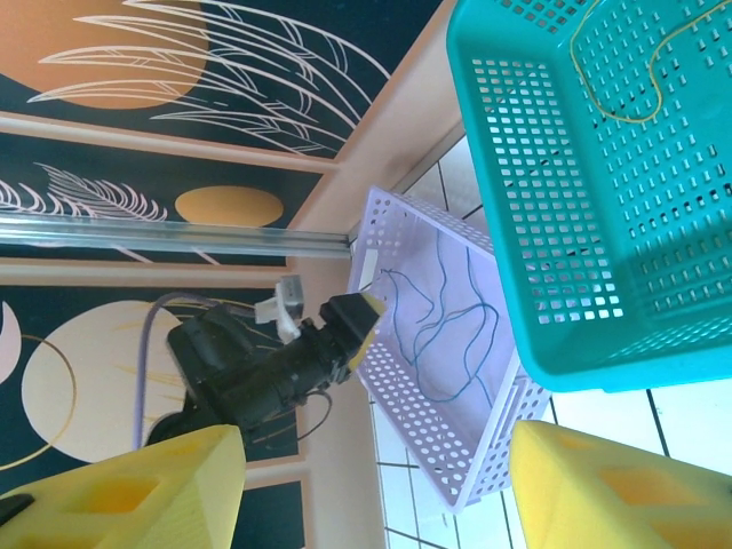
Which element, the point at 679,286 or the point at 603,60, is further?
the point at 603,60

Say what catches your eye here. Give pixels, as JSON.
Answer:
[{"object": "pale yellow cable", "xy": [631, 120]}]

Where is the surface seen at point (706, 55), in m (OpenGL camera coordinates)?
(0.241, 0.158, -0.316)

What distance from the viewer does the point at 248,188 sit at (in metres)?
0.71

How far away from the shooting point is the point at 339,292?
923 mm

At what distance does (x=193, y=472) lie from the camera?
70mm

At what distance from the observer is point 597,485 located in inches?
2.55

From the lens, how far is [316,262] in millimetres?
924

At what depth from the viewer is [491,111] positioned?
0.40 m

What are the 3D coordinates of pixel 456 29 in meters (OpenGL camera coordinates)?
(0.084, 0.229, -0.411)

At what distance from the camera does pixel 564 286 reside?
352mm

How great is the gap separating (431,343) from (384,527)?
0.35 metres

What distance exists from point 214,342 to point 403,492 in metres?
0.42

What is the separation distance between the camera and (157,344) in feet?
2.48

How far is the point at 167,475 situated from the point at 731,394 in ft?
1.20

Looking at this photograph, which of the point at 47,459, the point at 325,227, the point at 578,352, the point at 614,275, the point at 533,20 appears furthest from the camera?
the point at 325,227

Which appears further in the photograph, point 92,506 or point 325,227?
point 325,227

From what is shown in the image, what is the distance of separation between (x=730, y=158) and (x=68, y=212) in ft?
2.72
